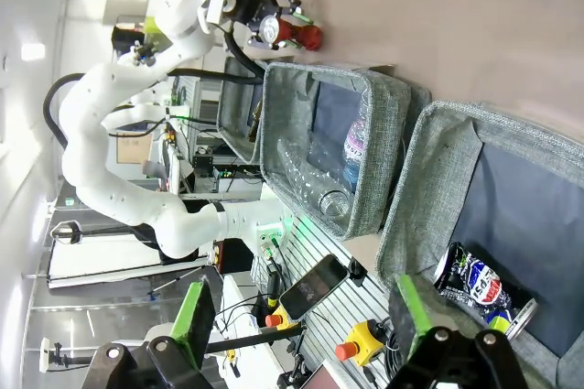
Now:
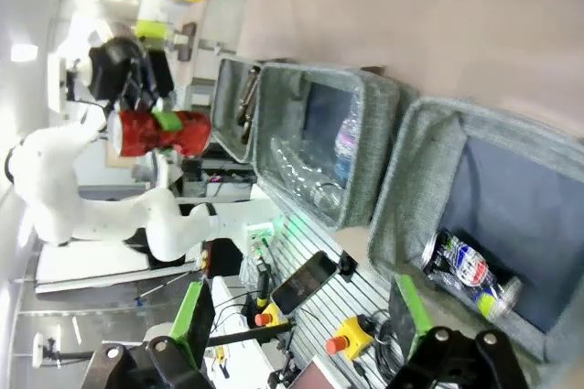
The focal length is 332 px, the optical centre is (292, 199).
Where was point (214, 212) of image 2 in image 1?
[223, 211]
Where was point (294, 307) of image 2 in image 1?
[304, 310]
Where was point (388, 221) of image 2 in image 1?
[399, 232]
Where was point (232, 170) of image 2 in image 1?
[243, 166]
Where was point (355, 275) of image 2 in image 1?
[366, 280]
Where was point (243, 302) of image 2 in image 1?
[253, 302]
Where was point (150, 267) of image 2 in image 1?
[162, 262]
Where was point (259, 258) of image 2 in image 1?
[269, 258]
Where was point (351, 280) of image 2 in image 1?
[362, 285]
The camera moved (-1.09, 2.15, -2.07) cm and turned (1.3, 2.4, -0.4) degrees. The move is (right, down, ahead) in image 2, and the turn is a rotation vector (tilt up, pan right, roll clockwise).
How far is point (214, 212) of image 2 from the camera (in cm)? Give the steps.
In image 1: (223, 211)
Lens distortion: small
Without the rotation = (223, 211) rotated by (-1.3, -2.4, 0.4) degrees = (208, 218)
Disparity in x = 208 - 214 = -6 px, too small to triangulate
Depth by eye ≈ 101.0 cm
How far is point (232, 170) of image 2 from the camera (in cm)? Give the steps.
In image 1: (243, 166)
Lens distortion: small
Without the rotation = (243, 166) rotated by (-1.3, -2.4, 0.4) degrees = (229, 173)
Disparity in x = 229 - 232 = -3 px, too small to triangulate
Depth by eye ≈ 257.1 cm
